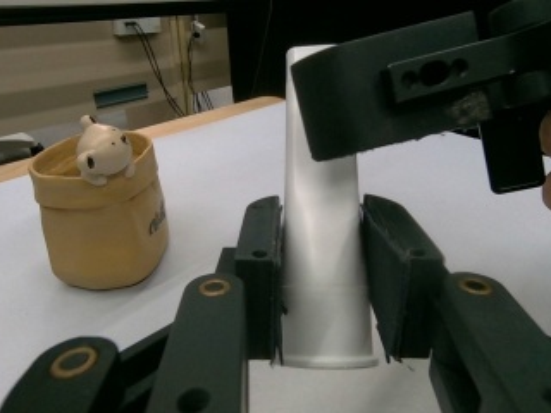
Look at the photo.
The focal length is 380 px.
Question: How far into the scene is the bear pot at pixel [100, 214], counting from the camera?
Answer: 0.212 meters

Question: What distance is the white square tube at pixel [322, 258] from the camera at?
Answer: 0.082 meters

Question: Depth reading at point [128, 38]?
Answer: 1.346 meters

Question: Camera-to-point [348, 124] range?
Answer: 0.083 meters

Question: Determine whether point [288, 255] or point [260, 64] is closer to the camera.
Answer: point [288, 255]

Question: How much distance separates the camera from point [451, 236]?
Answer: 0.290 meters

